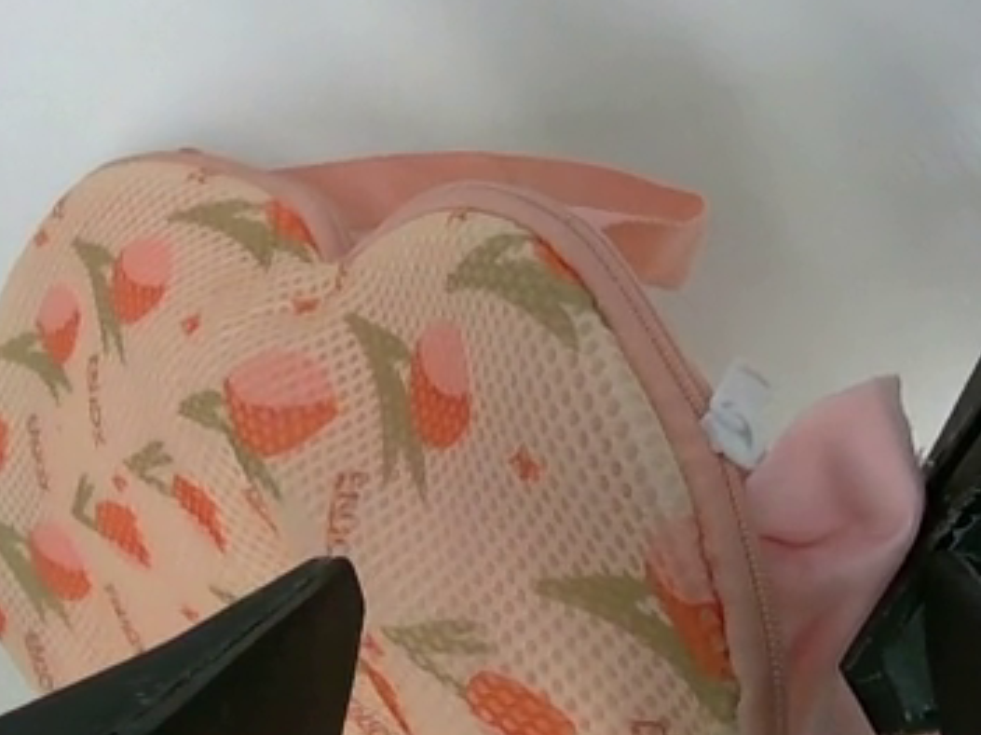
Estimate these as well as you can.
[request] Along the viewing direction, how far away is the bag at (392, 364)?
A: 11.8cm
B: 18.1cm
C: 5.0cm
D: 7.7cm
[reply] B: 18.1cm
[request] how far left or right do the fingers have to go to be in line with the bag at (392, 364)
A: right: 4.0cm
B: left: 4.0cm
[reply] B: left: 4.0cm
